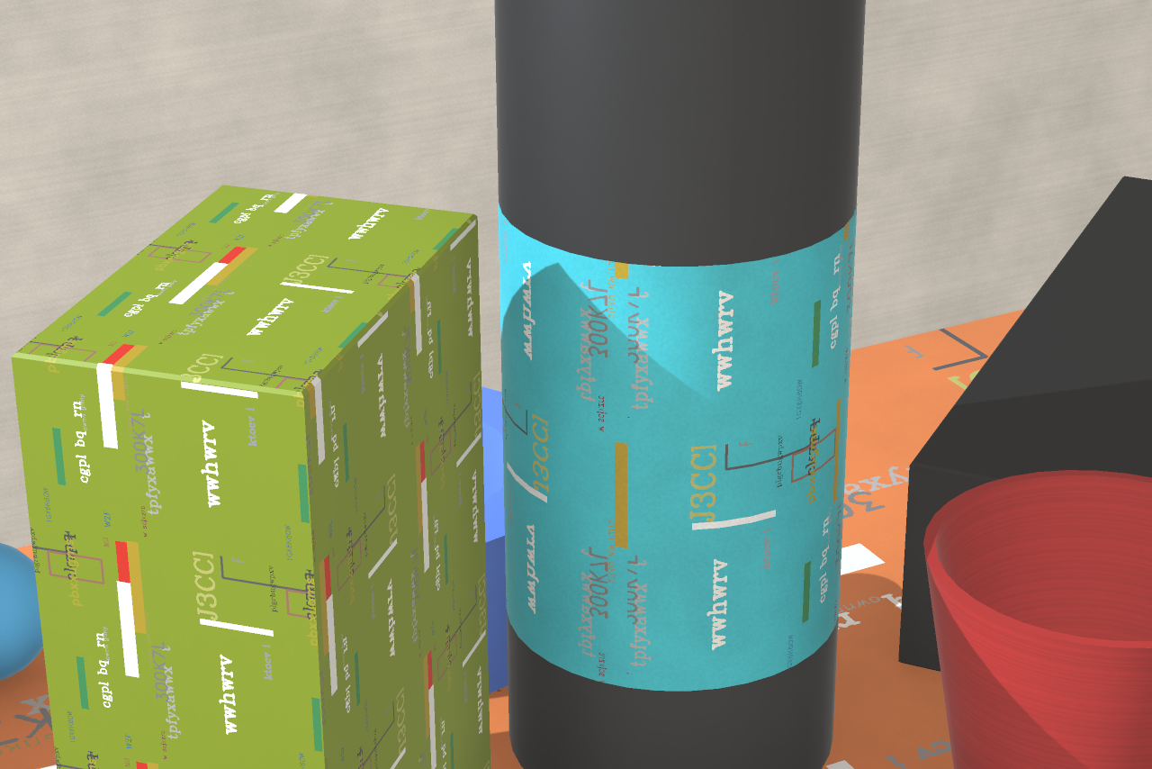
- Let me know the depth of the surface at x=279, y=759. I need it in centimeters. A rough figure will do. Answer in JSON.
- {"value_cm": 55}
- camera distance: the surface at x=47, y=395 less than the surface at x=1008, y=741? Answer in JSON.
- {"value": true}
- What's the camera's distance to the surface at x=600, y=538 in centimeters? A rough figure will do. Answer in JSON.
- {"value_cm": 63}
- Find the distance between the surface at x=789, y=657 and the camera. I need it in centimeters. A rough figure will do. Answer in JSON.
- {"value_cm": 65}
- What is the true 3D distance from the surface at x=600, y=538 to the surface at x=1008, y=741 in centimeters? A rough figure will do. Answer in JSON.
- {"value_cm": 11}
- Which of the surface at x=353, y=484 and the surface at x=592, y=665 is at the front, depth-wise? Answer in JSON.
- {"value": "surface at x=353, y=484"}
